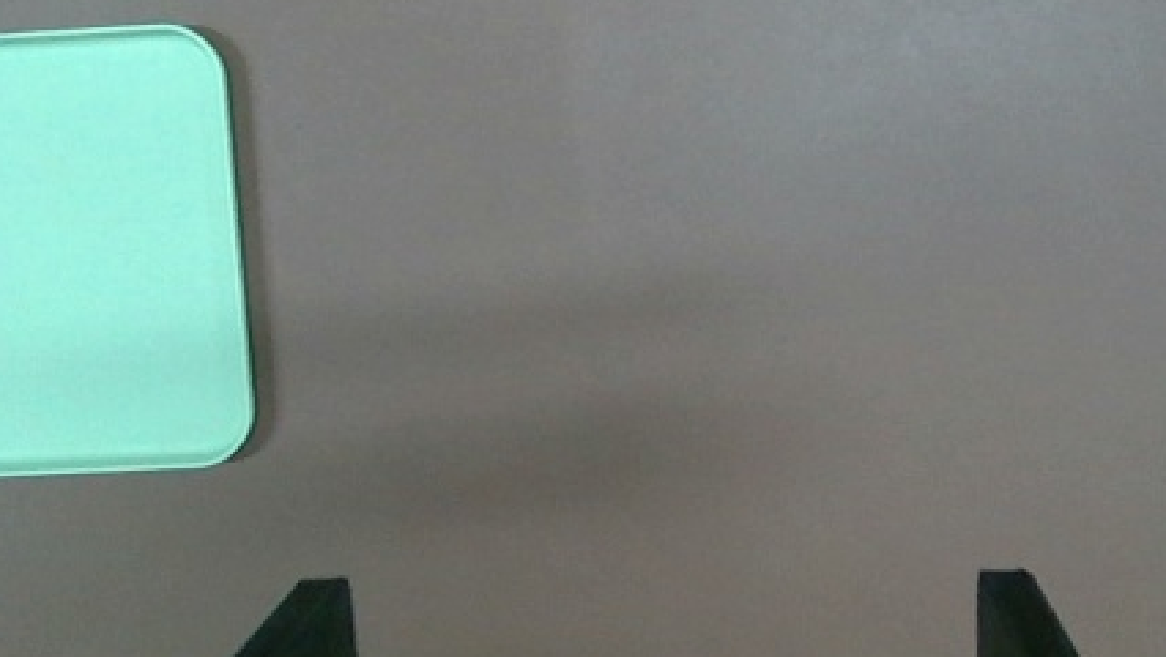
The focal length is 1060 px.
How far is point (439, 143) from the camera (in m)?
0.632
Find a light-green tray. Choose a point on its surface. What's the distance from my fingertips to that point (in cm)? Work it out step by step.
Where the fingertips would meet: pixel (667, 589), depth ≈ 16.4 cm
Light-green tray: pixel (53, 324), depth ≈ 63.8 cm
Ahead = object depth - fingertip depth = 63.8 - 16.4 = 47.4 cm
Right of the fingertips ≈ -40.5 cm
Down from the fingertips ≈ 1.3 cm
Distance = √(ahead² + right² + down²) = √(47.4² + (-40.5)² + 1.3²) = 62.4 cm
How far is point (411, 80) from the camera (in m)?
0.630
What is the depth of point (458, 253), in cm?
63.7
